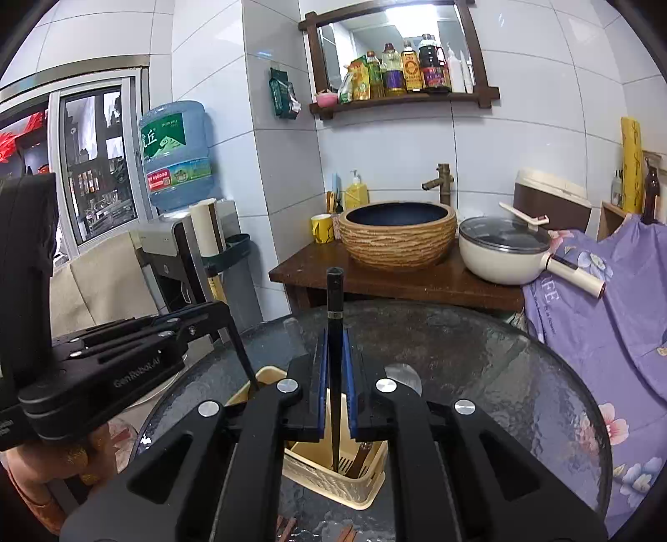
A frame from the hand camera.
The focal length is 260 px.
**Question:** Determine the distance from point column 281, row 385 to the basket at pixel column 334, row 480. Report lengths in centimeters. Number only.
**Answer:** 14.3

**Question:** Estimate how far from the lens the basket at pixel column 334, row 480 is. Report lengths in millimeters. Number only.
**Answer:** 148

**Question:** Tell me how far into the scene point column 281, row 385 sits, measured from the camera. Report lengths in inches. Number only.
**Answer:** 3.1

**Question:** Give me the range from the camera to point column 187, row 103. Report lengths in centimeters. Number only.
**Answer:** 63.4

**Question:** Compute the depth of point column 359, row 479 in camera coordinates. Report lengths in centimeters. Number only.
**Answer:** 13.1

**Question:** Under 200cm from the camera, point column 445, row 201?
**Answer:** Yes

